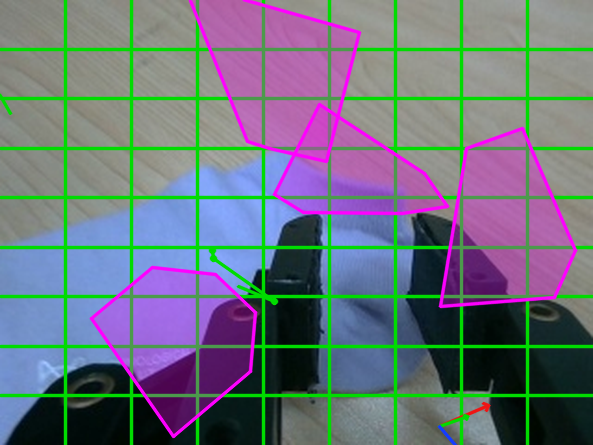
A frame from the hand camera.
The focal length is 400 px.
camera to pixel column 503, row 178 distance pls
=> 14.4 cm.
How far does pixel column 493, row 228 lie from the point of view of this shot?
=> 13.5 cm.
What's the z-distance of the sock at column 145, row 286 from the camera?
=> 14.0 cm.
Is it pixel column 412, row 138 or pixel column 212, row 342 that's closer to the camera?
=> Pixel column 212, row 342.
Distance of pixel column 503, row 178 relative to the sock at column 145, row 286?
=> 13.3 cm.
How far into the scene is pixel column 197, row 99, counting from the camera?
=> 19.0 cm.
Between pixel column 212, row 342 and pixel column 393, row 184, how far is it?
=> 10.5 cm.
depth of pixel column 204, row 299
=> 12.1 cm.
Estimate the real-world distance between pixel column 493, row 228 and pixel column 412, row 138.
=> 5.0 cm.
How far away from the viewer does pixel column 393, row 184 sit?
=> 15.0 cm.
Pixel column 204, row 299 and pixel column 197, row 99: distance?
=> 10.7 cm.
